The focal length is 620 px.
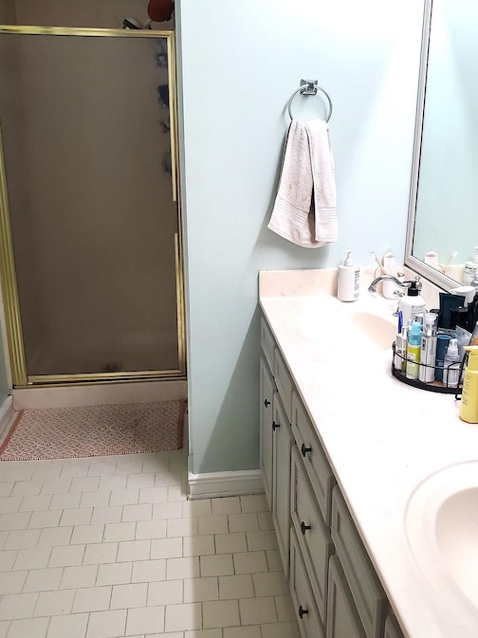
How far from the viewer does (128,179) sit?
120 inches

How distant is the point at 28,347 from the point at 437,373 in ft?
7.56

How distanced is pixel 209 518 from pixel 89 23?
2.44 metres

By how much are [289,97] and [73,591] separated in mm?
1704

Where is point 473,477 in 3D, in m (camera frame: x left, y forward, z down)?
(-0.41, 1.07, 0.28)

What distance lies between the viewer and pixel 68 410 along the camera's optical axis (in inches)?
125

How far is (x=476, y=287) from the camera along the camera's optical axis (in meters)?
1.65

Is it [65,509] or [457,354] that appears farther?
[65,509]

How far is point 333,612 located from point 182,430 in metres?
1.78

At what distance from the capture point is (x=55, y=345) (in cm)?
321

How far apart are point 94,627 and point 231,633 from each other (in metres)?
0.40

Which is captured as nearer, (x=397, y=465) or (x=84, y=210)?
(x=397, y=465)

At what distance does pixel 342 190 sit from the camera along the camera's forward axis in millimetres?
2146

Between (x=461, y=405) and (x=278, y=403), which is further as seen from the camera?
(x=278, y=403)

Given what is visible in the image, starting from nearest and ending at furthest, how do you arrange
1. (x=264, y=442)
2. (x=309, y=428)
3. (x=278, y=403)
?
(x=309, y=428) < (x=278, y=403) < (x=264, y=442)

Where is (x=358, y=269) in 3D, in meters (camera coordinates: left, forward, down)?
(-0.41, 2.13, -0.17)

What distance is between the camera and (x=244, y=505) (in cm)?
234

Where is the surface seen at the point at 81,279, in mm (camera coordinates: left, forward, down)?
(785, 3139, -198)

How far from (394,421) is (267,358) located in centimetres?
82

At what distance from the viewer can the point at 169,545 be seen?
214 cm

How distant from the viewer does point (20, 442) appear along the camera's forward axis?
2.84 m

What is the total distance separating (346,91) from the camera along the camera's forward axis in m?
2.05

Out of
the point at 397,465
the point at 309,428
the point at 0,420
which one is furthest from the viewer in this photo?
the point at 0,420
